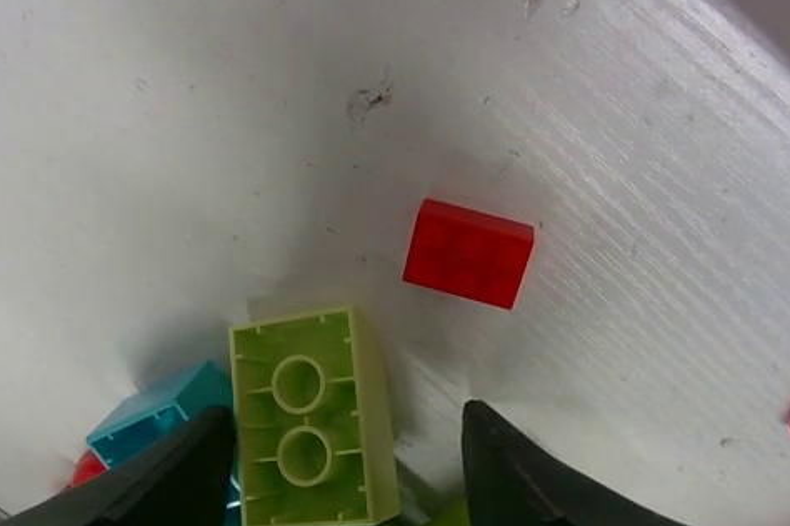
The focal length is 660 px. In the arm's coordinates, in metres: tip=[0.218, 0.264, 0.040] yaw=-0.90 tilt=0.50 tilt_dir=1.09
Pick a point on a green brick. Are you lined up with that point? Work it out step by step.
Green brick: at (317, 465)
Spot straight below the gripper: (346, 417)
Error right in the image ≈ -0.005 m
Error up in the image ≈ -0.008 m
Image right, in the arm's axes = (cos(yaw), sin(yaw)) = (cos(-0.90), sin(-0.90)) = (0.622, -0.783)
Image up, in the arm's axes = (-sin(yaw), cos(yaw)) = (0.783, 0.622)
Move = error right * image right + error up * image up = -0.005 * (0.622, -0.783) + (-0.008) * (0.783, 0.622) = (-0.009, -0.001) m
Goal = tip + move = (0.218, 0.264) + (-0.009, -0.001) = (0.209, 0.263) m
Distance to move = sqrt((-0.009)^2 + (-0.001)^2) = 0.009 m
Lined up (within 0.02 m)? 0.009 < 0.02, so yes
